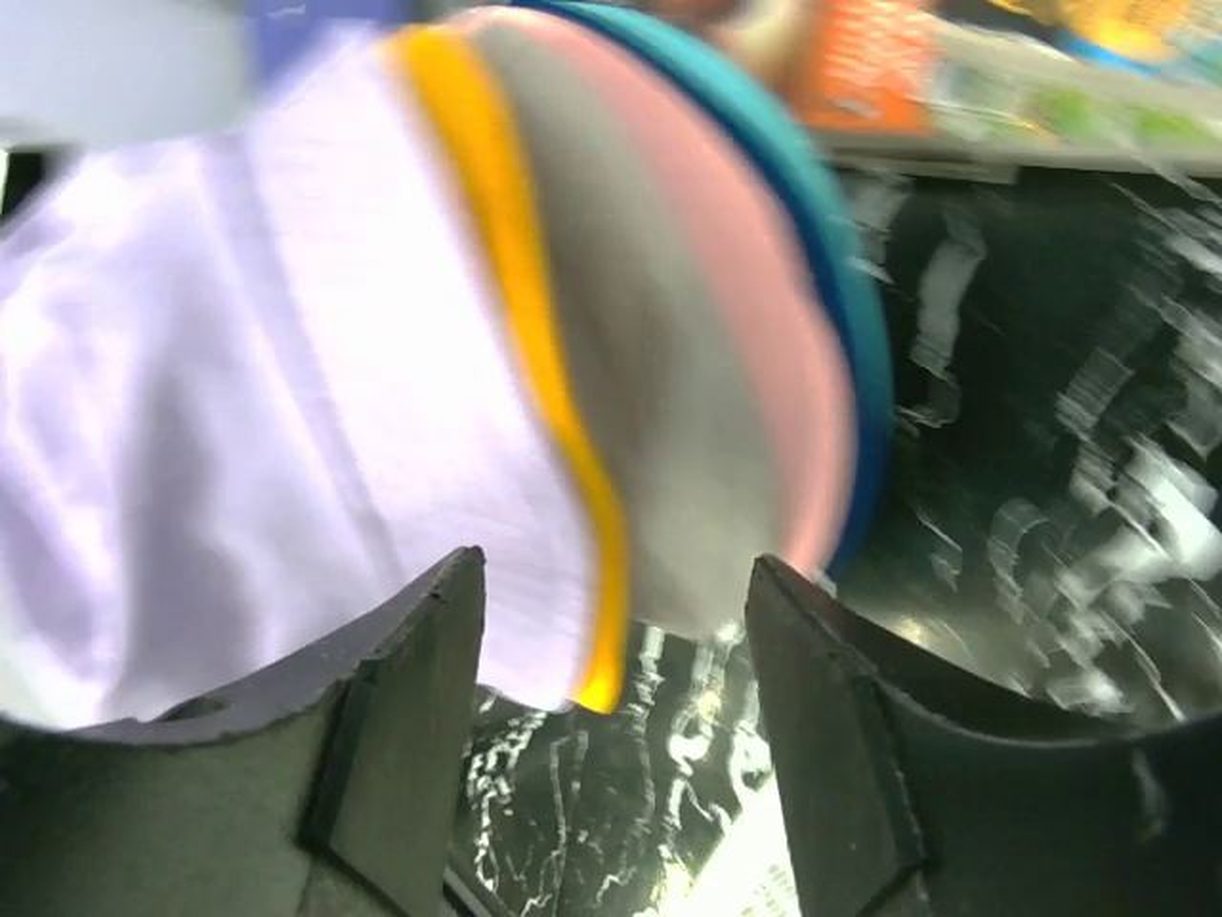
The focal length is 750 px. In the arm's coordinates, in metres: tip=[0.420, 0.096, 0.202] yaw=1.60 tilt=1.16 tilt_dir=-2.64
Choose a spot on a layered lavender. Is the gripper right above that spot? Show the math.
Layered lavender: pixel (251, 383)
Going straight down, the gripper lands at: (980, 544)
Error right in the picture ≈ -0.078 m
Error up in the picture ≈ 0.041 m
Picture right, in the arm's axes = (cos(yaw), sin(yaw)) = (cos(1.60), sin(1.60)) = (-0.029, 1.000)
Picture up, in the arm's axes = (-sin(yaw), cos(yaw)) = (-1.000, -0.029)
Move = error right × picture right + error up × picture up = -0.078 × (-0.029, 1.000) + 0.041 × (-1.000, -0.029) = (-0.039, -0.079) m
New position = tip + move = (0.420, 0.096) + (-0.039, -0.079) = (0.381, 0.017) m
Length of the move = √((-0.039)² + (-0.079)²) = 0.088 m
Lined up (within 0.02 m)? 0.088 ≥ 0.02, so no
